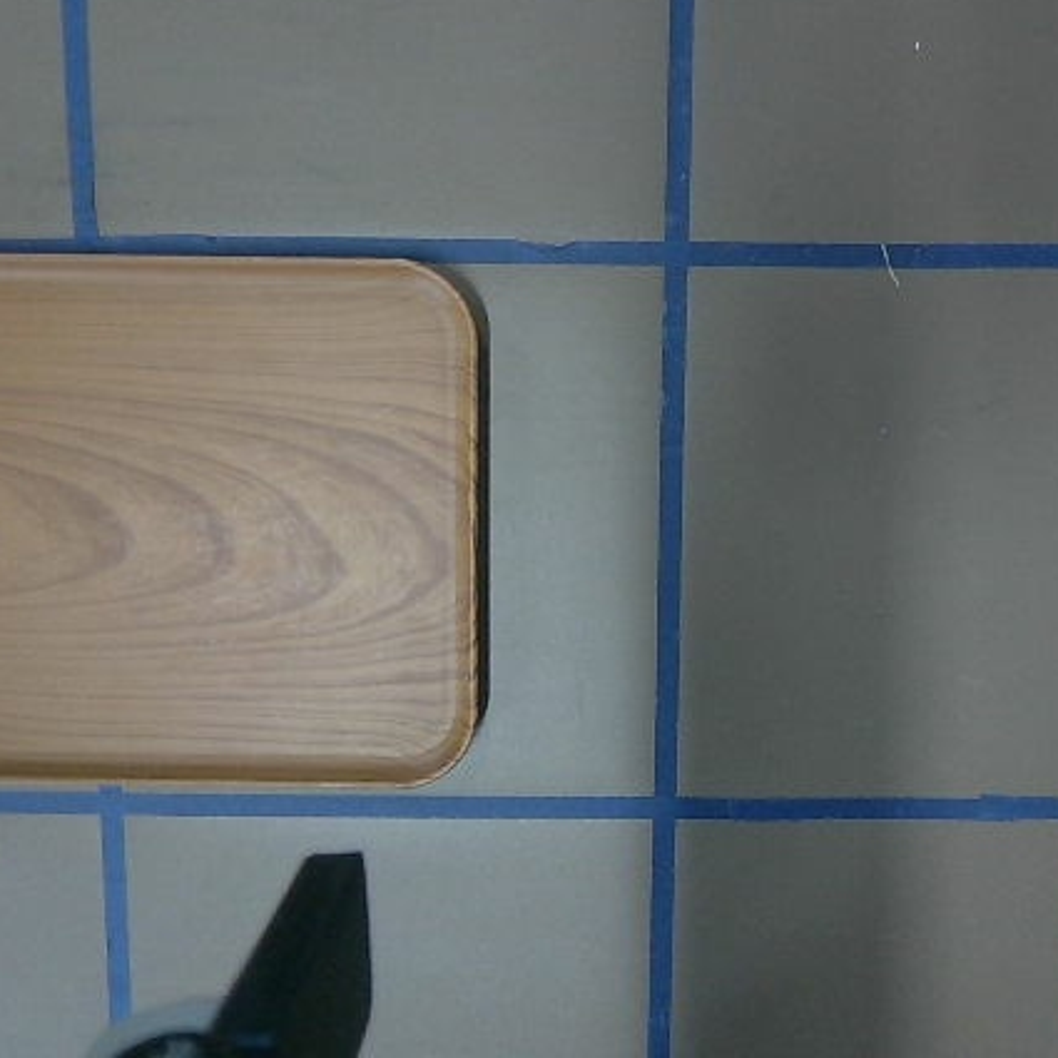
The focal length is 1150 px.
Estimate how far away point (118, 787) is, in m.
0.504
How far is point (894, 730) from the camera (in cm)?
50.3
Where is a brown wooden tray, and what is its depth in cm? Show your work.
Location: (148, 504)
Edges: (149, 257), (149, 777)
Apparent size = 777 - 257 = 520 px
True size ≈ 22.4 cm
Distance from the camera = focal length × true size / apparent size = 1150 × 22.4 / 520 = 49.5 cm
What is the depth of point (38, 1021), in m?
0.519
